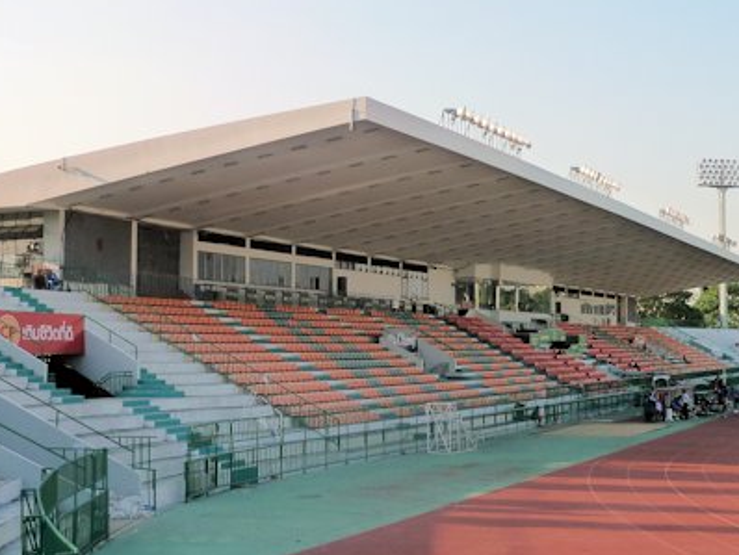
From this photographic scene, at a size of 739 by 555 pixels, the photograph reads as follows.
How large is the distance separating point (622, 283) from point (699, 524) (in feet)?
193

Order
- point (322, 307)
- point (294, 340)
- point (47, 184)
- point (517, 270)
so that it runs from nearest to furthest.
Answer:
point (47, 184) < point (294, 340) < point (322, 307) < point (517, 270)

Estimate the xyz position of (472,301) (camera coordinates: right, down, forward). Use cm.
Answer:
(631, 148, 5682)

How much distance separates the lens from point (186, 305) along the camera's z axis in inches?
1310

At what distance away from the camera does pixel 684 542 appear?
1460cm

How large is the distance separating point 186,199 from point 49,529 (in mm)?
23881

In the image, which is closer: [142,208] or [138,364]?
[138,364]

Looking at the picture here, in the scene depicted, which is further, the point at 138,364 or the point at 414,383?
the point at 414,383

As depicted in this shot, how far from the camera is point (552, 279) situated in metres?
64.0

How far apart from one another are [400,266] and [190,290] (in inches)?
701

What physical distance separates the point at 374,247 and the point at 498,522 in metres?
30.6

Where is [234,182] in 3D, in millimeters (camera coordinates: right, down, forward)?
(-4246, -2982, 29238)

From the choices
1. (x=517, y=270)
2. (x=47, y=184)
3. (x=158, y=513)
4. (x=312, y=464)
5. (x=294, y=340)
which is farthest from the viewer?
(x=517, y=270)

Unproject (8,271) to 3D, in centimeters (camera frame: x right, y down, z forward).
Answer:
(-1196, -19, 3048)

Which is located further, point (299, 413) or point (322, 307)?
point (322, 307)

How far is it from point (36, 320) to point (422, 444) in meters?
11.9

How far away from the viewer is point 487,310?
57104 mm

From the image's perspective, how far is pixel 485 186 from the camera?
33.4 m

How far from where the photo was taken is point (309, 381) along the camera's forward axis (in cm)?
3072

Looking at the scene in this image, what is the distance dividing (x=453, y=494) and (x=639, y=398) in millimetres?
27653

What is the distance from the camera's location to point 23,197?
28931 millimetres

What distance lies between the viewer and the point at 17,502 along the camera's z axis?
1450cm

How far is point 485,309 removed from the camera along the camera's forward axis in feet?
188
